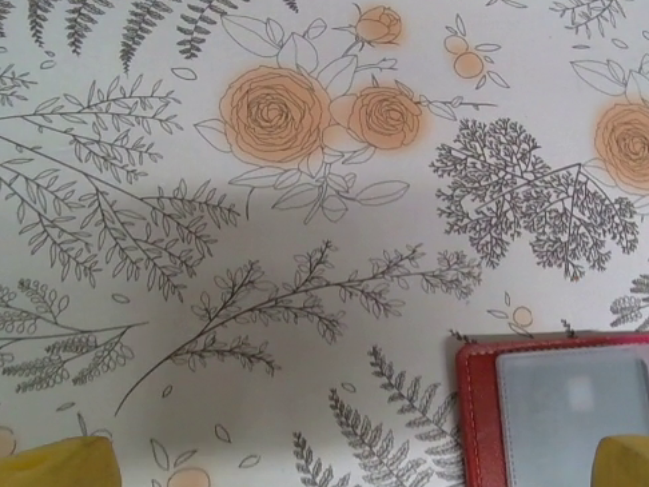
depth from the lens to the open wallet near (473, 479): 16.5 cm
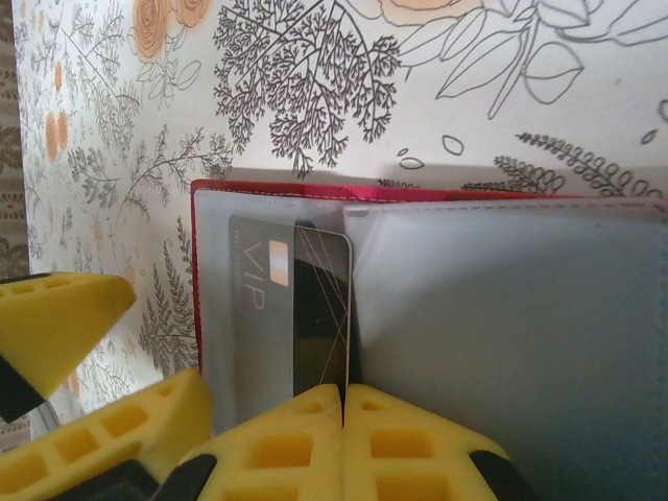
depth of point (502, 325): 7.1 cm
